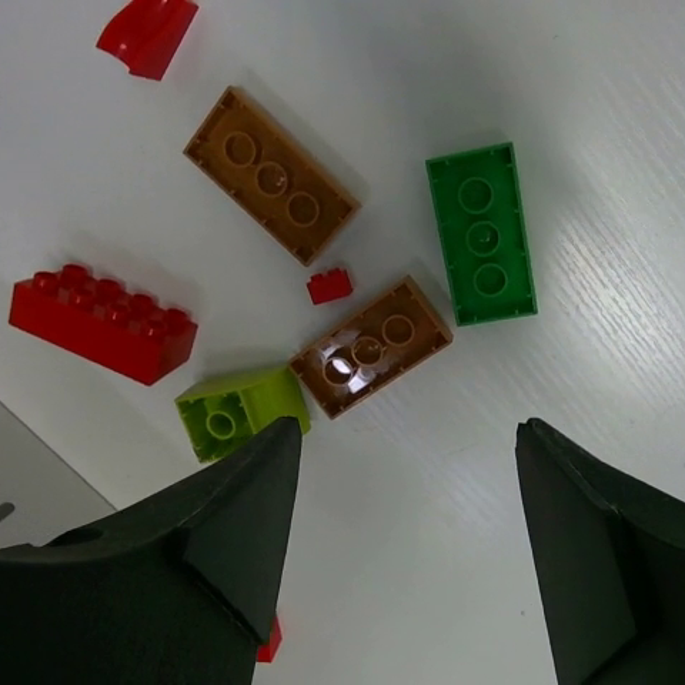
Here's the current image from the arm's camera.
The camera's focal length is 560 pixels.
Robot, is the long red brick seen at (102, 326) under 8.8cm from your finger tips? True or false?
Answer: false
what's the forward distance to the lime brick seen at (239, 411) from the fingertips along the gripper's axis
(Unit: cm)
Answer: 5.7cm
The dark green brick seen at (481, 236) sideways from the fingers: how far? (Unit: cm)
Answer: right: 2.8cm
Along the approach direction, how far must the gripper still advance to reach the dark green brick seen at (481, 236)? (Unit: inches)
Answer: 3.5in
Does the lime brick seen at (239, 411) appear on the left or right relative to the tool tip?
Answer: left
